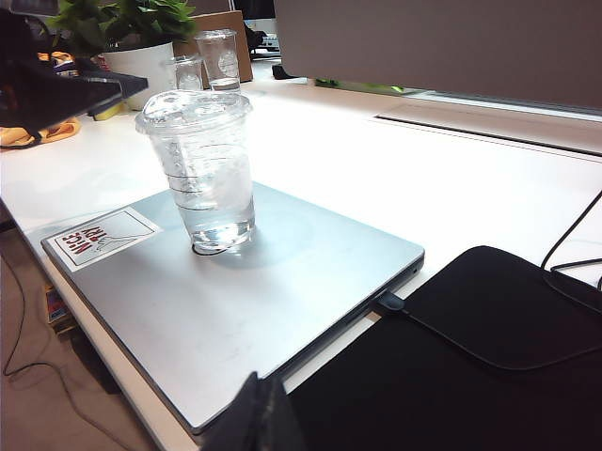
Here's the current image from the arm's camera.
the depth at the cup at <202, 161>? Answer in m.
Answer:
Approximately 0.339m
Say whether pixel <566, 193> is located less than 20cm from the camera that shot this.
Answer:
Nope
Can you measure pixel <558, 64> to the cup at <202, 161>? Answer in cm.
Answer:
Approximately 57.4cm
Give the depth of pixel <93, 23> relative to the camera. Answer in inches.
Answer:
Approximately 33.8in
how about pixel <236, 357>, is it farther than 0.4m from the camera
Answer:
Nope
